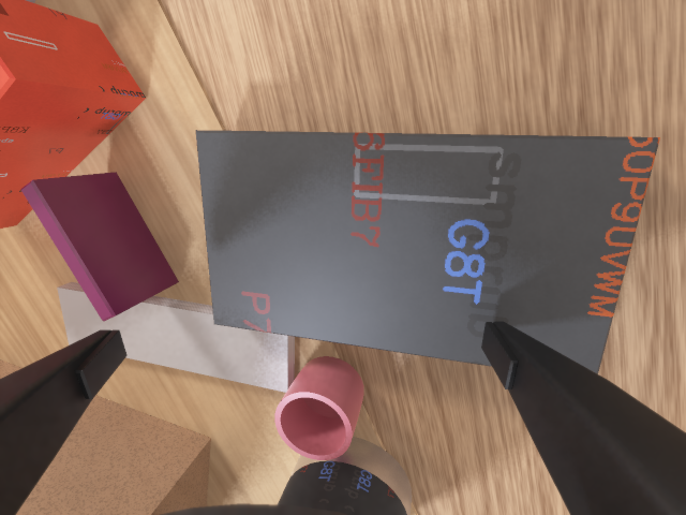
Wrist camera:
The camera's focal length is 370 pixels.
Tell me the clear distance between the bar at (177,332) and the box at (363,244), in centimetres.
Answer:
0.4
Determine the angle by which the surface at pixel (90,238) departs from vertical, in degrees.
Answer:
0
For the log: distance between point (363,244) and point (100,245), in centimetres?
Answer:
10.0
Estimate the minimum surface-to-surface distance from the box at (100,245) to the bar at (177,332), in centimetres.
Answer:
0.6
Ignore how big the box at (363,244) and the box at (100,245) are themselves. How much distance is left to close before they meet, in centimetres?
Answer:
3.0
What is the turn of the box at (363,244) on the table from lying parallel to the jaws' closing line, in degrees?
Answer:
2
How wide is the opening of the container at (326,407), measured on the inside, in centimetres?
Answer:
2.6
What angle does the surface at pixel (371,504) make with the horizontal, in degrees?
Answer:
90
